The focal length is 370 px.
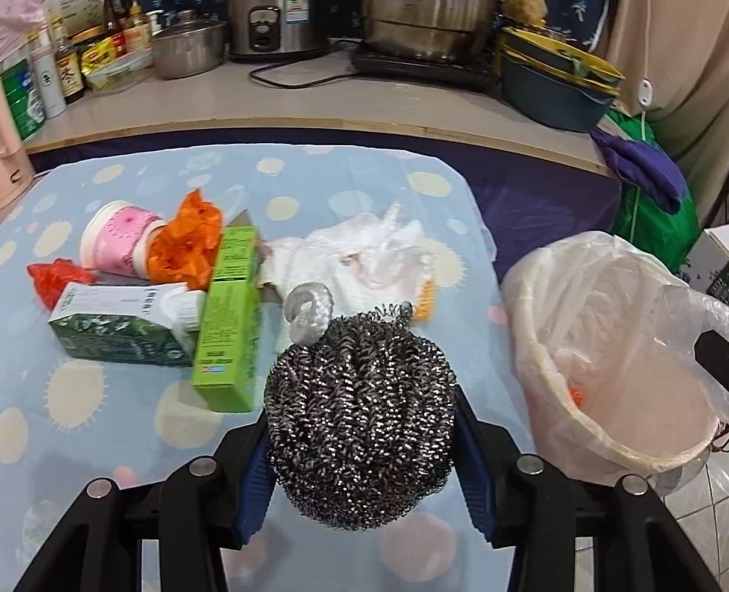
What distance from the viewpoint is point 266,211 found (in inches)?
14.35

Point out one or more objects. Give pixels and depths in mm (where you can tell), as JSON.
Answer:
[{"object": "green box", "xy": [228, 311], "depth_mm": 236}, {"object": "steel wool scourer", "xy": [360, 418], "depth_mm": 79}, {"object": "pink cup", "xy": [118, 234], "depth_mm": 273}, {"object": "red wrapper", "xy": [52, 281], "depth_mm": 237}, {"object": "blue dotted tablecloth", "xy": [61, 448]}, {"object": "counter", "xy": [302, 100], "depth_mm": 520}]

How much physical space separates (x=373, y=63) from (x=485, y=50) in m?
0.274

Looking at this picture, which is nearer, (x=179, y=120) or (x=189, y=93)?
(x=179, y=120)

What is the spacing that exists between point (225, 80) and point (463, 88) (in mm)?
465

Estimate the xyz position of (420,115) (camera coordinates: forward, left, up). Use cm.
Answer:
(49.6, -8.3, 26.5)

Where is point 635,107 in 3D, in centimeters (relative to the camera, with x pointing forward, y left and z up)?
(69.2, -71.8, 50.1)

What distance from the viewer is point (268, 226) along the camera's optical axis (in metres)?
0.351

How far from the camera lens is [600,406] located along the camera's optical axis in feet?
1.380

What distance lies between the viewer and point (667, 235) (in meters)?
0.593

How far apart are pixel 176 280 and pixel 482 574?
0.965 ft

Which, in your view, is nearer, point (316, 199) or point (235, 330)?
point (235, 330)

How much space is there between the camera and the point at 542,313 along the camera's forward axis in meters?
0.384

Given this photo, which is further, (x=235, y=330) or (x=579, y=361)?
(x=579, y=361)

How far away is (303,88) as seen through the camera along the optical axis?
21.93 inches

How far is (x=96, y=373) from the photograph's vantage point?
23.3 cm

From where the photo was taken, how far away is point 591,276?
1.158 feet

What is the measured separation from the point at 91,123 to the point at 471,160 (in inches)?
28.47
